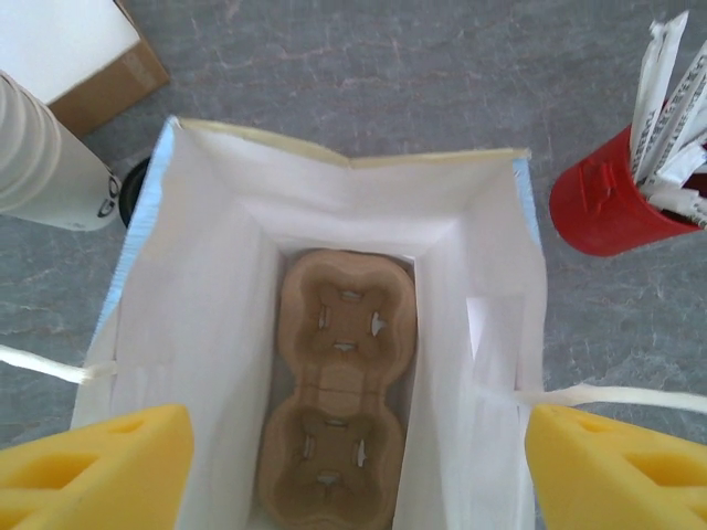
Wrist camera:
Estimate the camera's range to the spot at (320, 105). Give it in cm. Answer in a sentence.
The z-distance from the camera to the spot at (320, 105) is 41.3 centimeters.
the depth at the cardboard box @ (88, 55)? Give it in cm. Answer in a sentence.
The distance between the camera and the cardboard box @ (88, 55) comes out to 38.9 centimeters.
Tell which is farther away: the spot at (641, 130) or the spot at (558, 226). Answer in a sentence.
Looking at the spot at (641, 130) and the spot at (558, 226), the one further back is the spot at (558, 226).
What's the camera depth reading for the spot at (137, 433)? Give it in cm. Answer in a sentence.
In camera coordinates, the spot at (137, 433) has a depth of 7.6 centimeters.
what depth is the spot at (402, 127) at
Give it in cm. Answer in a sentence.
The camera is separated from the spot at (402, 127) by 41.1 centimeters.
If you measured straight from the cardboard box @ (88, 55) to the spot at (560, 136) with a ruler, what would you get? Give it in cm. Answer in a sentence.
Measured in 3D, the distance from the cardboard box @ (88, 55) to the spot at (560, 136) is 44.5 centimeters.
